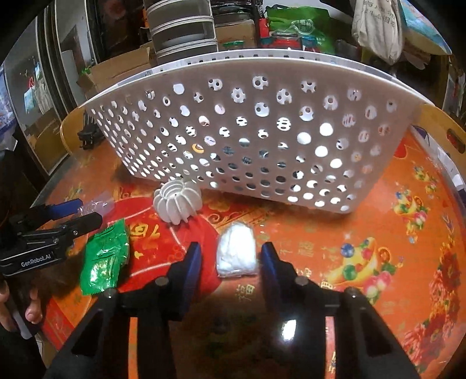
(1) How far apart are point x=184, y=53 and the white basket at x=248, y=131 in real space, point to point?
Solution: approx. 60 centimeters
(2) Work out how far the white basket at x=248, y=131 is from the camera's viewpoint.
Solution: approx. 10 centimeters
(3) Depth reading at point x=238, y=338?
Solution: approx. 10 centimeters
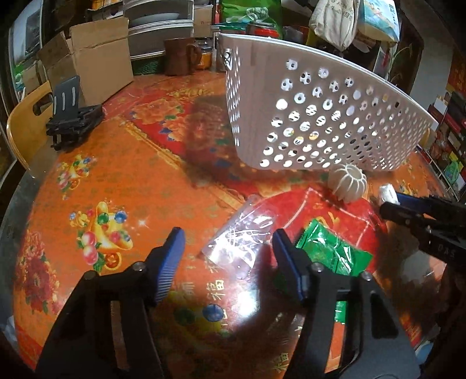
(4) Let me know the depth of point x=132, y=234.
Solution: approx. 13 centimeters
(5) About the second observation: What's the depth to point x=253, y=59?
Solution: approx. 9 centimeters
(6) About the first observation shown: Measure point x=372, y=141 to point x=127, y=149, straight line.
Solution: approx. 20 centimeters
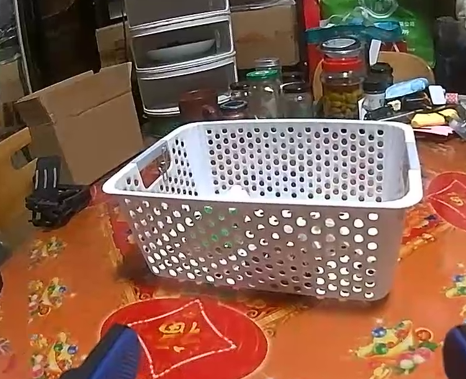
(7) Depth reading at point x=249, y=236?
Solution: approx. 33 centimeters
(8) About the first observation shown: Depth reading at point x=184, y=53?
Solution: approx. 44 centimeters
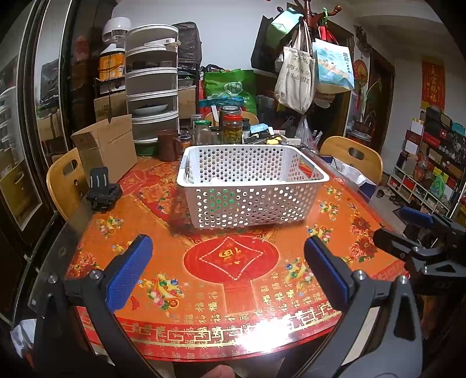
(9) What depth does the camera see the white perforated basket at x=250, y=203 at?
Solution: approx. 33 centimeters
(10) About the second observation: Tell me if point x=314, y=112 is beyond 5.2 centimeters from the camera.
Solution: yep
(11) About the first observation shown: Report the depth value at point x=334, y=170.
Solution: approx. 10 centimeters
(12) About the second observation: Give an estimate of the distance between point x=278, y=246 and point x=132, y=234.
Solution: approx. 12 centimeters
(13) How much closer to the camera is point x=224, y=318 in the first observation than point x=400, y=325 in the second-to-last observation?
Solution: 21 centimeters
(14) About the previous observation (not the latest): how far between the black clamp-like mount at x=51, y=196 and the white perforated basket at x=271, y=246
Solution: approx. 43 centimeters
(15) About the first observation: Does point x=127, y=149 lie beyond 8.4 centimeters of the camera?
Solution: yep
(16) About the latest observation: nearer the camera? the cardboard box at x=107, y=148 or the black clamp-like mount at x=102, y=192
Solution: the black clamp-like mount
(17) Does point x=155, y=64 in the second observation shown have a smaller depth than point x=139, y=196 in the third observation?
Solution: nope
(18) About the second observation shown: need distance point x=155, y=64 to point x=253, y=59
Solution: approx. 51 centimeters
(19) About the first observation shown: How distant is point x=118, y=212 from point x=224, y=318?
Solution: approx. 17 centimeters
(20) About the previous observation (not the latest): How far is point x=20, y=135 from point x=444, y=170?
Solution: approx. 93 centimeters
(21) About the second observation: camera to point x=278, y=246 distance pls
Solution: approx. 10 centimeters
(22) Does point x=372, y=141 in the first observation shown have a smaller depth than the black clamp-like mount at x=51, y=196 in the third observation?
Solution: yep
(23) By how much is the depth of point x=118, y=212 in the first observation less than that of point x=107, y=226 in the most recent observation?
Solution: 17 centimeters
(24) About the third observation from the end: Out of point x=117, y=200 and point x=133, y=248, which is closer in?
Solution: point x=133, y=248
